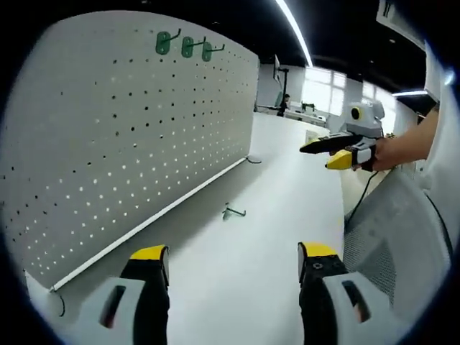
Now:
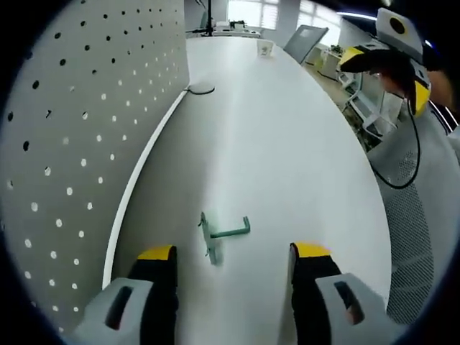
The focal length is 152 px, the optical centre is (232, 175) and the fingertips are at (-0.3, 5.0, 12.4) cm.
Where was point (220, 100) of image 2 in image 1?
[262, 168]
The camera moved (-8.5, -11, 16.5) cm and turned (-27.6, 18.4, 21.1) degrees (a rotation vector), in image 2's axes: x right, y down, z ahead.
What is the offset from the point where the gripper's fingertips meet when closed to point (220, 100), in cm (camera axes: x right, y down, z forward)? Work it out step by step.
Same point in image 1: (262, 168)
Lens distortion: too large to triangulate
Depth ≈ 25.0 cm
Right of the camera ≈ -2.2 cm
Down from the camera ≈ -13.6 cm
From the fingertips = (right, down, depth) − fingertips = (-2.2, -13.6, 25.0) − (-0.3, 5.0, 12.4) = (-1.9, -18.6, 12.6) cm
Between the fingers? no
